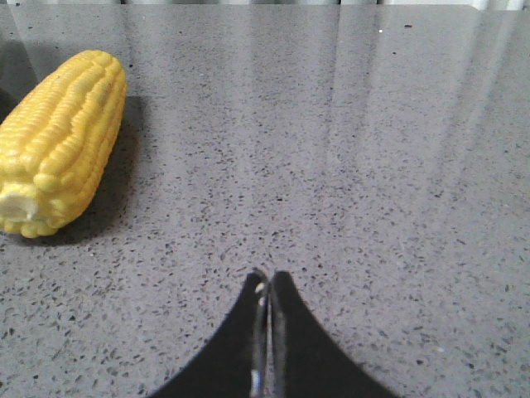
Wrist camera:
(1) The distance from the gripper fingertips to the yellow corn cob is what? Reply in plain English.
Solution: 12.1 centimeters away.
